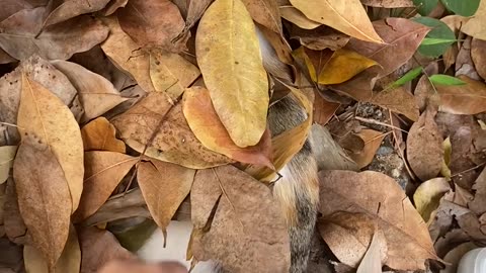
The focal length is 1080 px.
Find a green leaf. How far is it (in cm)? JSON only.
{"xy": [435, 34], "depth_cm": 100.6}
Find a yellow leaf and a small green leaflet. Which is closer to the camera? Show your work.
Yellow leaf: at (54, 131), depth ≈ 83.9 cm
Small green leaflet: at (446, 80), depth ≈ 103.2 cm
Depths: 83.9 < 103.2
Closer to the camera: yellow leaf
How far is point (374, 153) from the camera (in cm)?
100.6
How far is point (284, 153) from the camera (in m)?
0.865
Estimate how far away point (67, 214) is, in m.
0.837
